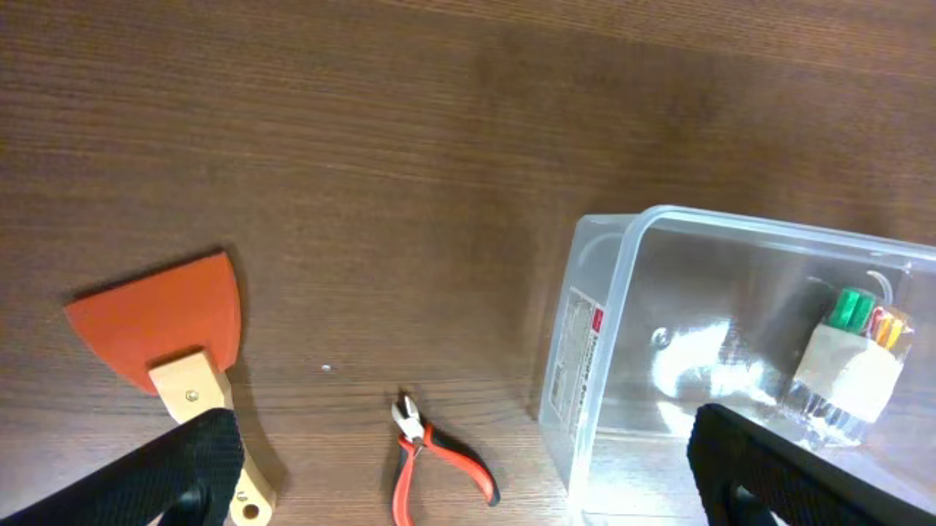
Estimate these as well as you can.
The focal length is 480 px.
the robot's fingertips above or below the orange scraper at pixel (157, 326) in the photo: below
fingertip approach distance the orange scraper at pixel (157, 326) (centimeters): 17
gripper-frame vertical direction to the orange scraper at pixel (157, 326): down
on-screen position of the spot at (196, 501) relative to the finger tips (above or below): below
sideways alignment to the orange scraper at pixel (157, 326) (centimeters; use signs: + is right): -19
